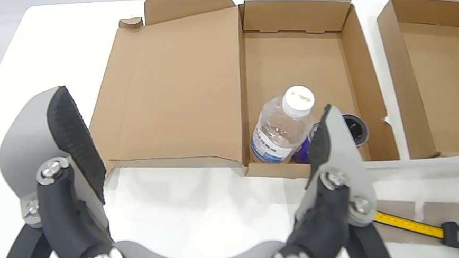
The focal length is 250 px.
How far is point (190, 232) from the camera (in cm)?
37.4
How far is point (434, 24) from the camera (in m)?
0.516
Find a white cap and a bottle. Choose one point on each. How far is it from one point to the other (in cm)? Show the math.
White cap: pixel (299, 100), depth ~ 26.1 cm
Bottle: pixel (285, 121), depth ~ 28.6 cm
Offset in the image plane ~ 2.5 cm
Depth offset = 28.6 - 26.1 = 2.5 cm
Distance = sqrt(offset in the image plane**2 + depth offset**2) = sqrt(2.5**2 + 2.5**2) = 3.5 cm
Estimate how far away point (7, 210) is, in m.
0.404
